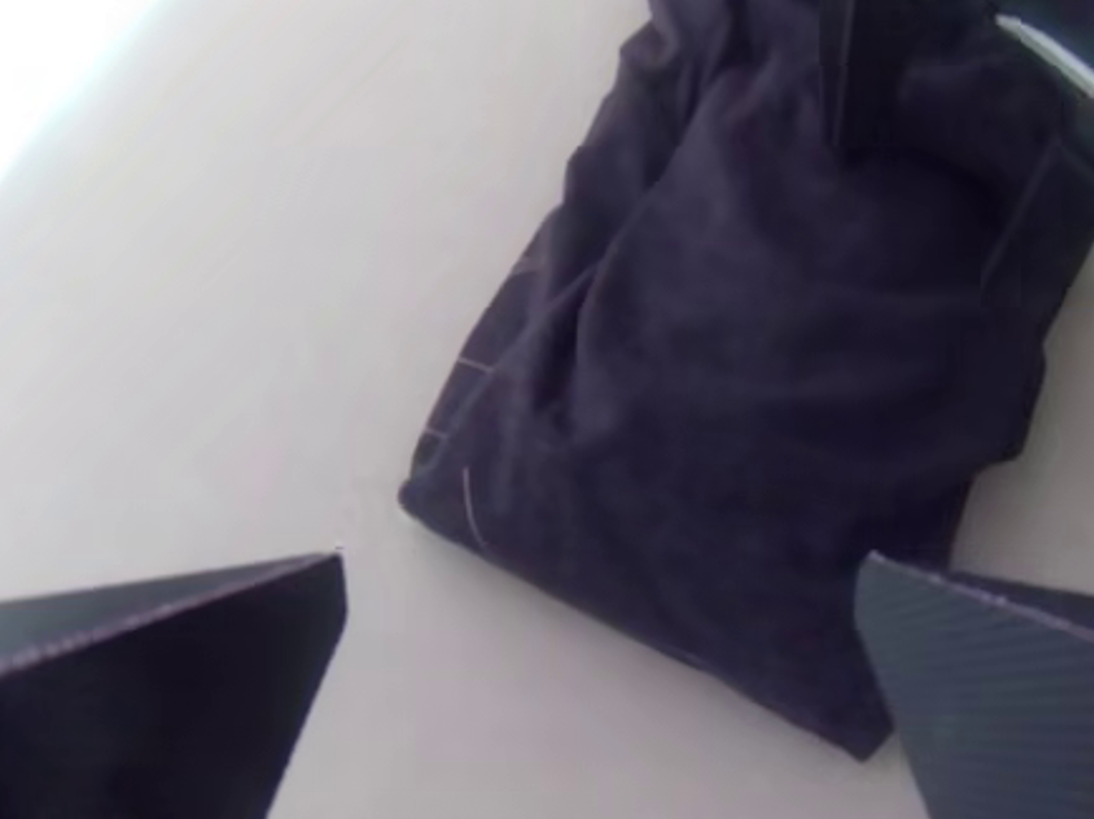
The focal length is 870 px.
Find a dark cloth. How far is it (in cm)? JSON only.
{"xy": [747, 379], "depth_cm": 26.7}
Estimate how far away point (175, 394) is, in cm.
29.3
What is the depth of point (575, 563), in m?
0.26
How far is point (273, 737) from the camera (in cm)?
8.5
